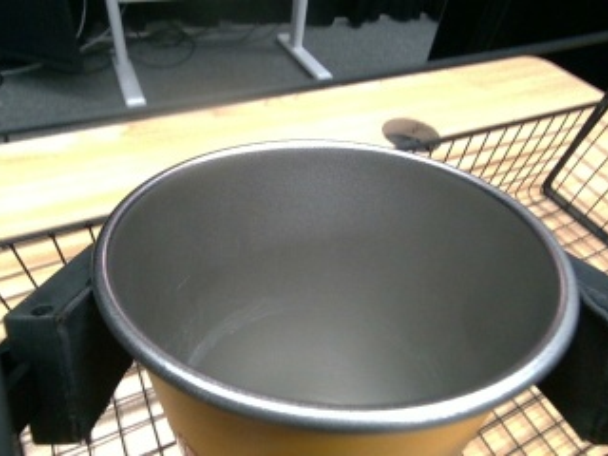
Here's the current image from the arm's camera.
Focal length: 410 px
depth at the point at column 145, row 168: 11 in
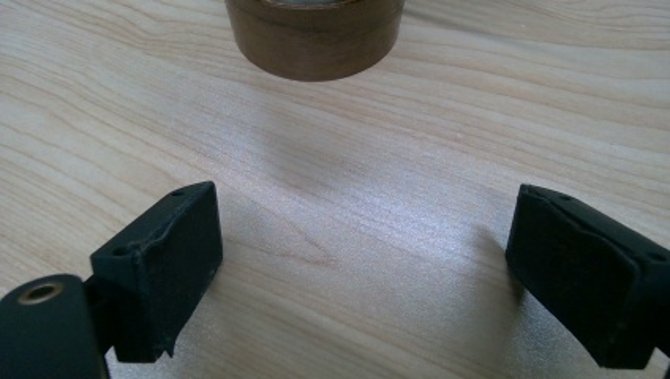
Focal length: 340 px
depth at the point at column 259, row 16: 4 in
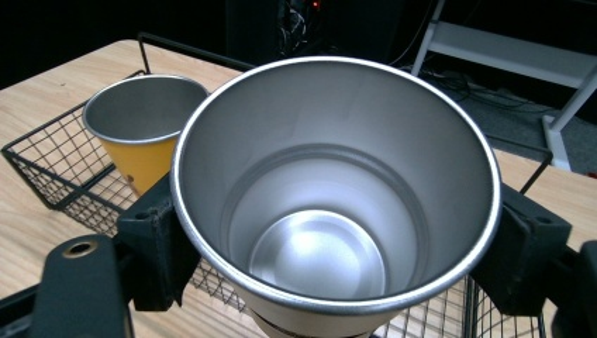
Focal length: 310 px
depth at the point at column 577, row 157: 55 in
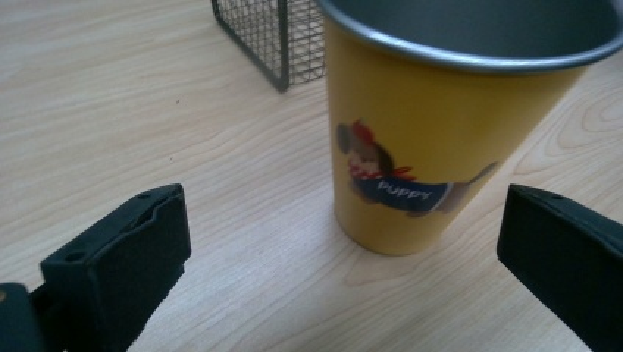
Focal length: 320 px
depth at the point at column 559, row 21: 4 in
